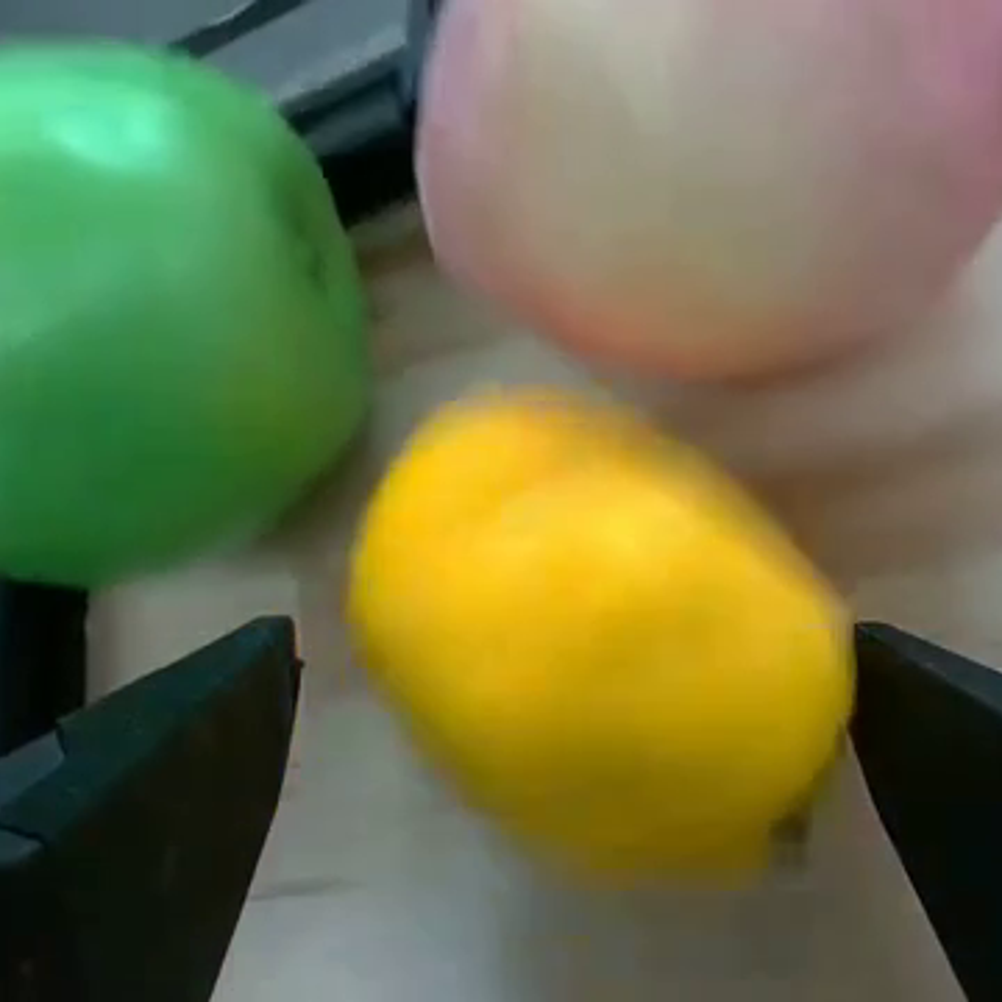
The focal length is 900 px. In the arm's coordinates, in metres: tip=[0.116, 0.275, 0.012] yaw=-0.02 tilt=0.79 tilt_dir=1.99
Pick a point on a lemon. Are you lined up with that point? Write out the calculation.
Lemon: pixel (602, 641)
Where the gripper would land if it went straight down: (590, 665)
Offset right in the picture ≈ 0.010 m
Offset up in the picture ≈ -0.003 m
Picture right, in the arm's axes = (cos(yaw), sin(yaw)) = (cos(-0.02), sin(-0.02)) = (1.000, -0.020)
Picture up, in the arm's axes = (-sin(yaw), cos(yaw)) = (0.020, 1.000)
Move = offset right × picture right + offset up × picture up = 0.010 × (1.000, -0.020) + (-0.003) × (0.020, 1.000) = (0.010, -0.003) m
Target = tip + move = (0.116, 0.275) + (0.010, -0.003) = (0.126, 0.272) m
Length of the move = √(0.010² + (-0.003)²) = 0.010 m
Lined up (within 0.02 m)? 0.010 < 0.02, so yes
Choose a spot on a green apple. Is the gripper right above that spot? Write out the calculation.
Green apple: pixel (68, 307)
Where the gripper would land if it went straight down: (590, 665)
Offset right in the picture ≈ -0.053 m
Offset up in the picture ≈ 0.042 m
Picture right, in the arm's axes = (cos(yaw), sin(yaw)) = (cos(-0.02), sin(-0.02)) = (1.000, -0.020)
Picture up, in the arm's axes = (-sin(yaw), cos(yaw)) = (0.020, 1.000)
Move = offset right × picture right + offset up × picture up = -0.053 × (1.000, -0.020) + 0.042 × (0.020, 1.000) = (-0.052, 0.043) m
Target = tip + move = (0.116, 0.275) + (-0.052, 0.043) = (0.064, 0.318) m
Length of the move = √((-0.052)² + 0.043²) = 0.067 m
Lined up (within 0.02 m)? 0.067 ≥ 0.02, so no
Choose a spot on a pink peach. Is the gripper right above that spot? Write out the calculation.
Pink peach: pixel (752, 168)
Where the gripper would land if it went straight down: (590, 665)
Offset right in the picture ≈ 0.028 m
Offset up in the picture ≈ 0.044 m
Picture right, in the arm's axes = (cos(yaw), sin(yaw)) = (cos(-0.02), sin(-0.02)) = (1.000, -0.020)
Picture up, in the arm's axes = (-sin(yaw), cos(yaw)) = (0.020, 1.000)
Move = offset right × picture right + offset up × picture up = 0.028 × (1.000, -0.020) + 0.044 × (0.020, 1.000) = (0.029, 0.043) m
Target = tip + move = (0.116, 0.275) + (0.029, 0.043) = (0.145, 0.318) m
Length of the move = √(0.029² + 0.043²) = 0.052 m
Lined up (within 0.02 m)? 0.052 ≥ 0.02, so no
